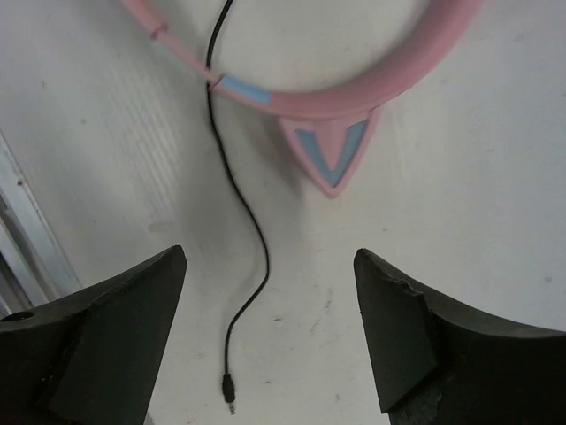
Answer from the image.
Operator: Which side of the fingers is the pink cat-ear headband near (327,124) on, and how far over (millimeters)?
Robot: 27mm right.
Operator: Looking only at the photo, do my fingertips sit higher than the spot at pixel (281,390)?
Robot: Yes.
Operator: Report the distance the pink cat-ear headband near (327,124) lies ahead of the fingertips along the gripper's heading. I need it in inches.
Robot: 2.3in.
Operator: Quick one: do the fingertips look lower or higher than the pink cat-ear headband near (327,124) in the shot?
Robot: Lower.
